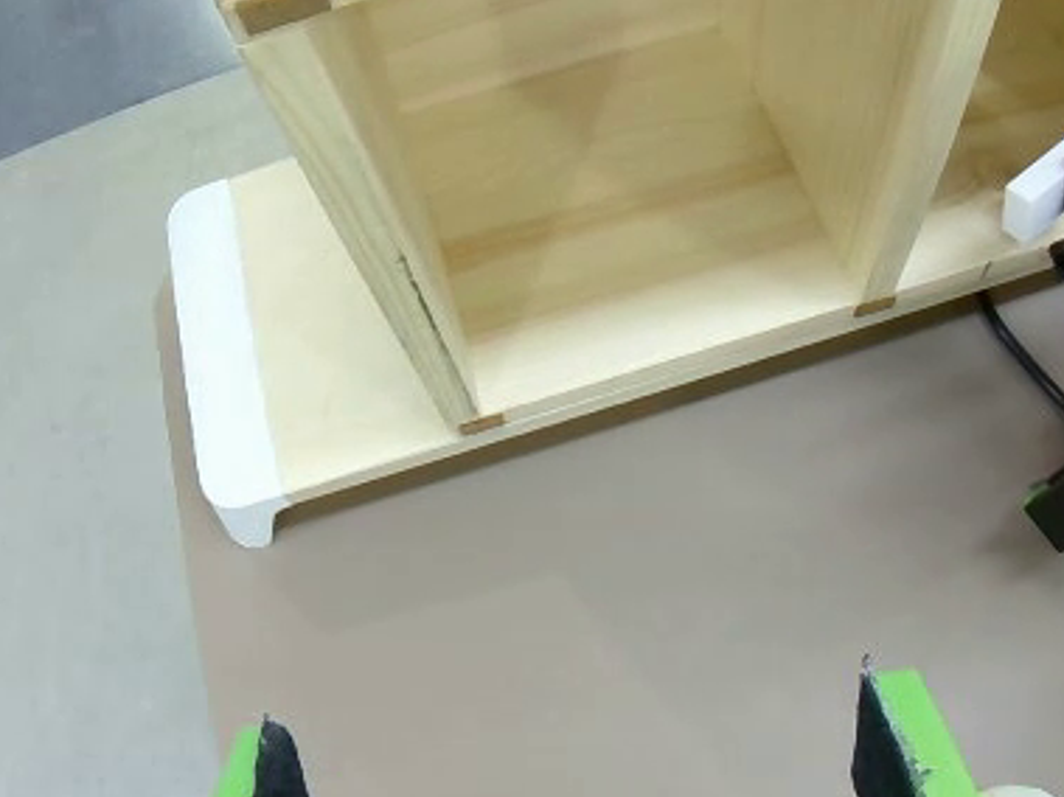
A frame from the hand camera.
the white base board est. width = 1.5 inches
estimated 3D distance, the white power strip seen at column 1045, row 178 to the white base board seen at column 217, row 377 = 15.5 inches
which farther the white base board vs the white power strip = The white base board
